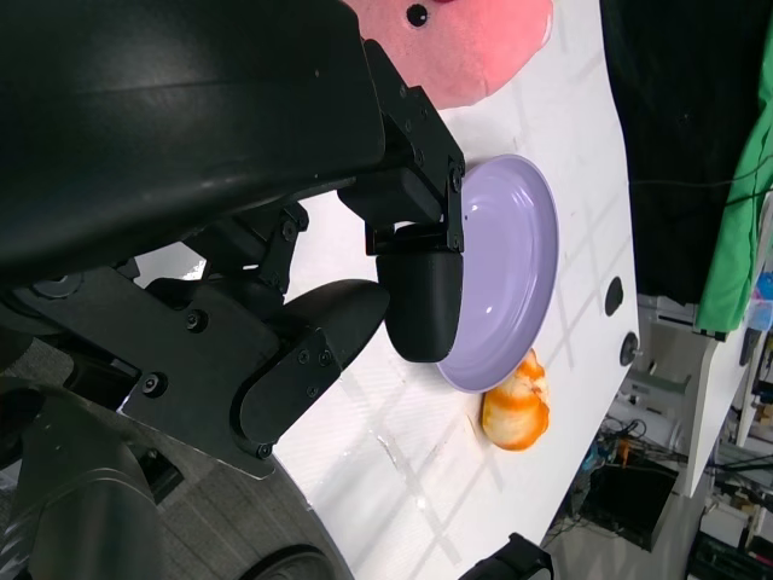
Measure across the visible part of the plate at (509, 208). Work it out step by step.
Real size ≈ 20.2 cm
Edges: (488, 390), (519, 156)
Apparent size = √((519 − 488)² + (390 − 156)²) = 236 px
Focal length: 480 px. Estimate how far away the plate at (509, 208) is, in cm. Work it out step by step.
Distance from the camera = focal length × real size / apparent size = 480 × 20.2 / 236 = 41.1 cm
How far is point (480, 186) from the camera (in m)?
0.385
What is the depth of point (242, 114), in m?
0.066
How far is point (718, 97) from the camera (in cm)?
72.3
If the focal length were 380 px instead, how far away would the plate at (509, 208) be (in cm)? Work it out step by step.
Distance from the camera = focal length × real size / apparent size = 380 × 20.2 / 236 = 32.5 cm
